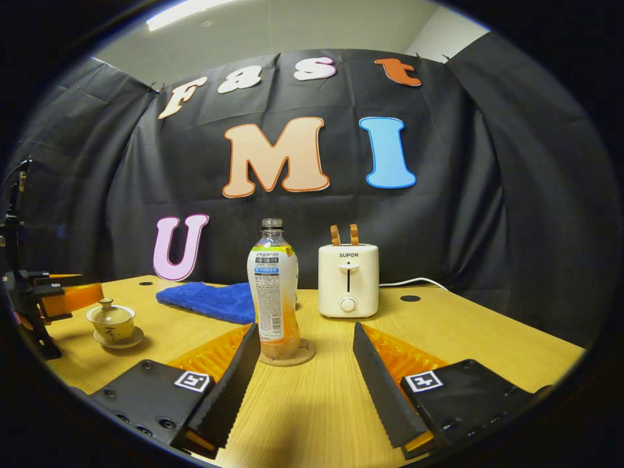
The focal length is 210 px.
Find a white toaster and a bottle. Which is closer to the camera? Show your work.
White toaster: at (347, 266), depth ≈ 39.1 cm
Bottle: at (271, 259), depth ≈ 23.1 cm
Compare the depths: 23.1 < 39.1
Closer: bottle
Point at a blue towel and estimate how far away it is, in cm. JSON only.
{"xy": [221, 302], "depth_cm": 42.4}
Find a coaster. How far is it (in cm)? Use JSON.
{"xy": [306, 350], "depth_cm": 27.7}
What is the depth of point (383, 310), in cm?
44.4
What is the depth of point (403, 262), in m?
0.62
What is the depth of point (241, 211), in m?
0.71
